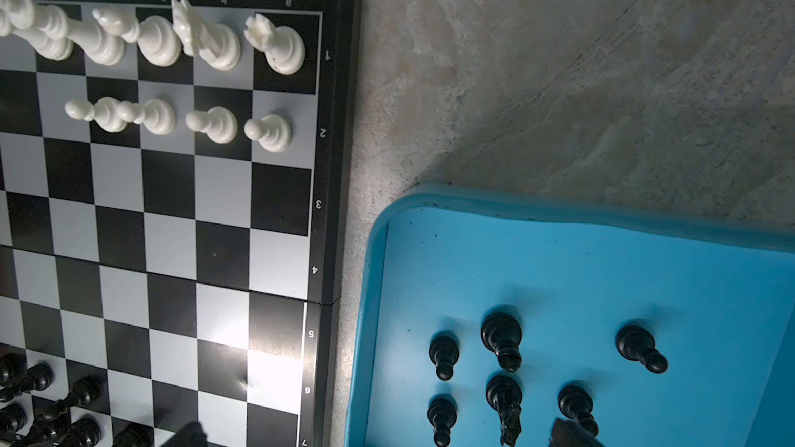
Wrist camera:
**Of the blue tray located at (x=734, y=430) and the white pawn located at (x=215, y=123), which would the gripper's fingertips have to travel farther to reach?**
The blue tray.

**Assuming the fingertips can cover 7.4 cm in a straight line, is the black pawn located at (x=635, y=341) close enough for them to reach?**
No.

